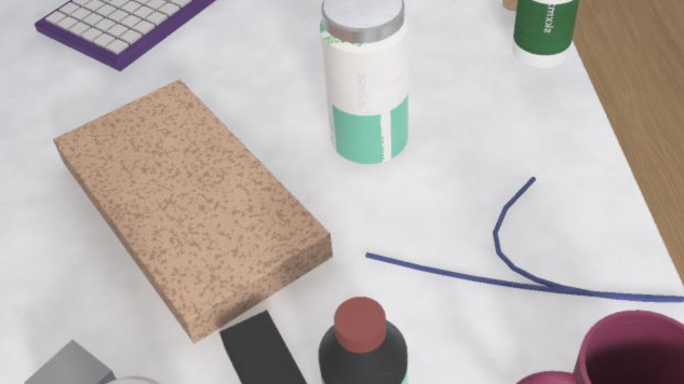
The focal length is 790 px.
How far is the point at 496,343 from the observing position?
58.1 cm

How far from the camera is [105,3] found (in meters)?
0.879

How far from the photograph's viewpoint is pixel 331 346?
47.2cm

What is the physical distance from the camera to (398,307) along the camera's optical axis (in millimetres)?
607

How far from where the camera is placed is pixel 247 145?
0.736m

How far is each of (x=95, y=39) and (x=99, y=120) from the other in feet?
0.494

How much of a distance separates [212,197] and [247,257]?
7.1 centimetres

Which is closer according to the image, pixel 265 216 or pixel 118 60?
pixel 265 216

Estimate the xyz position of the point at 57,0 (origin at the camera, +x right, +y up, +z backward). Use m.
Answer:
(-0.325, 0.219, -0.913)

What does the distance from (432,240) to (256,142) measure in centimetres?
19.6

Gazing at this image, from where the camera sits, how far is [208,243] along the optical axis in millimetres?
621

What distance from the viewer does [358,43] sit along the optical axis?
0.608m

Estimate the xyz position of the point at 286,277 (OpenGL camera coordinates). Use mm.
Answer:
(-43, -67, -620)

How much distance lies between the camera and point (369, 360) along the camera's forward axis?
0.461 meters

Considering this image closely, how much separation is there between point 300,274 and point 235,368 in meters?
0.095
